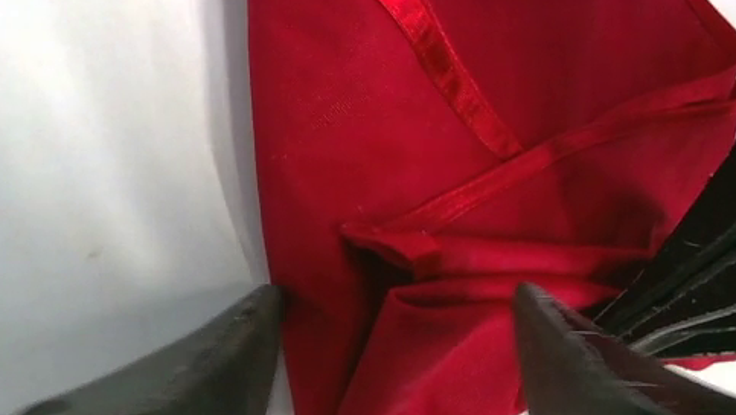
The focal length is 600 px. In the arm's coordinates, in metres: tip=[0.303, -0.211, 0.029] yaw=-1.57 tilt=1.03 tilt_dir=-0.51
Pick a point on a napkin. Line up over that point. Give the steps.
Napkin: pixel (518, 89)
Going straight down, the gripper lands at: (355, 292)
Error right in the picture: about 0.070 m
Error up in the picture: about 0.063 m
Picture right, in the arm's axes = (cos(yaw), sin(yaw)) = (cos(-1.57), sin(-1.57)) = (0.001, -1.000)
Picture up, in the arm's axes = (-sin(yaw), cos(yaw)) = (1.000, 0.001)
Move = error right * picture right + error up * picture up = 0.070 * (0.001, -1.000) + 0.063 * (1.000, 0.001) = (0.063, -0.070) m
Target = tip + move = (0.303, -0.211) + (0.063, -0.070) = (0.366, -0.281) m
Length of the move = sqrt(0.063^2 + (-0.070)^2) = 0.094 m
Already lined up (within 0.02 m)? 0.094 >= 0.02, so no
